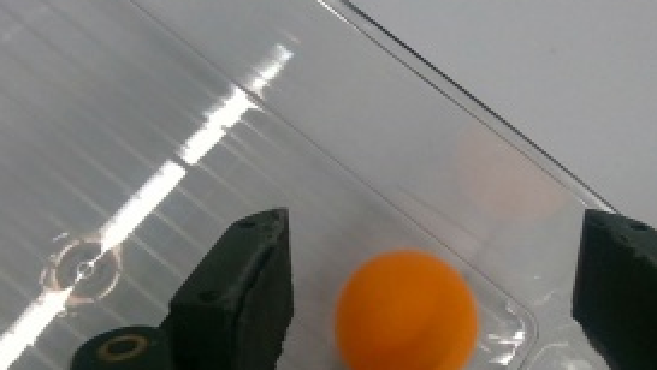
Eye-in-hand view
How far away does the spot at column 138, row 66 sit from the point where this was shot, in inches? 7.6 inches.
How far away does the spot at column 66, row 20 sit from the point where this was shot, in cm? 19.6 centimeters.
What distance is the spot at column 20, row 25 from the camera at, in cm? 19.4 centimeters.
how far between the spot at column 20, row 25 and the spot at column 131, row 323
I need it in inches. 4.3 inches.
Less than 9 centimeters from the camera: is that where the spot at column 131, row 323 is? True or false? False.
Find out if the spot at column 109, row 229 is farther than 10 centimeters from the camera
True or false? True.
